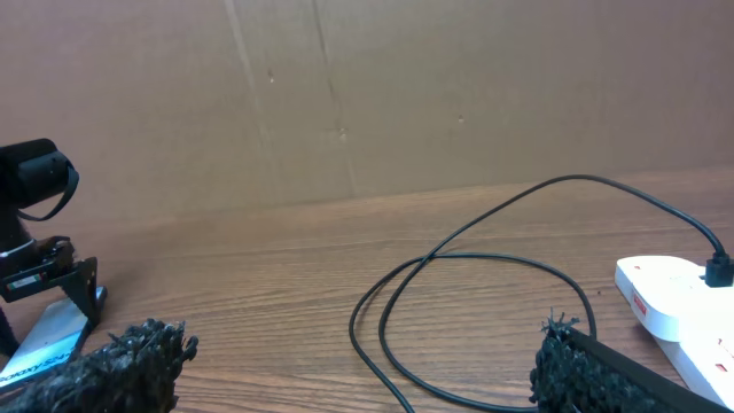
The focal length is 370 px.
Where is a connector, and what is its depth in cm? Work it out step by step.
Position in the image: (719, 267)
Opposite edges: (719, 255), (719, 286)
Apparent size = 286 − 255 = 31 px
Physical size ≈ 2.2 cm
Depth = focal length × physical size ÷ apparent size = 370 × 2.2 ÷ 31 = 26.3 cm
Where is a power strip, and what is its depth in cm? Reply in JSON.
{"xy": [681, 309], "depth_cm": 25.6}
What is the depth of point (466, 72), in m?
0.547
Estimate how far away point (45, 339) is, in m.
0.435
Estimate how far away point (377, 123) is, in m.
0.605
